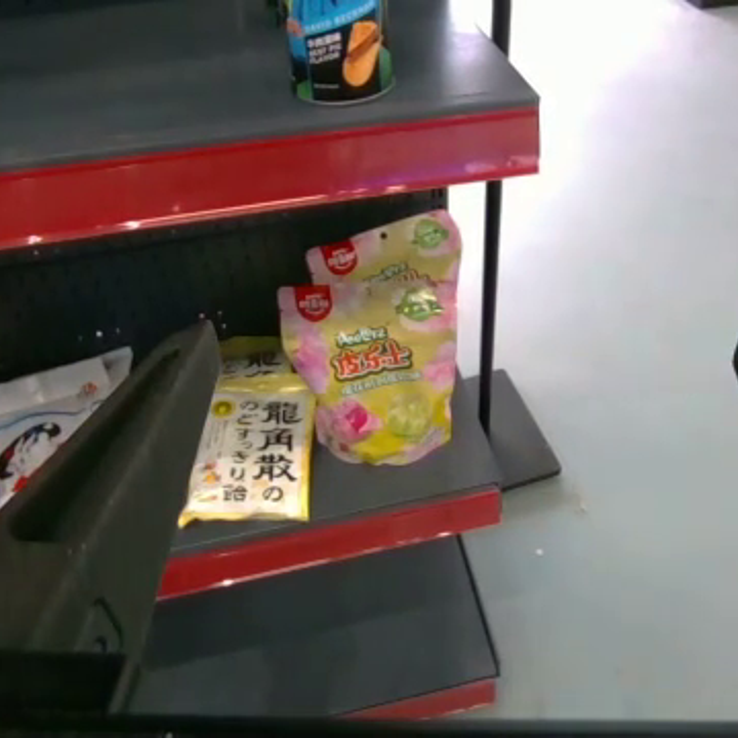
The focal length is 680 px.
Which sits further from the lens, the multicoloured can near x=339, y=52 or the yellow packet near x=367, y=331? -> The yellow packet.
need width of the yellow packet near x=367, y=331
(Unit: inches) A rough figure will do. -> 6 inches.
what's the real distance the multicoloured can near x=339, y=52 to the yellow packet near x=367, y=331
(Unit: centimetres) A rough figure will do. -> 31 centimetres.
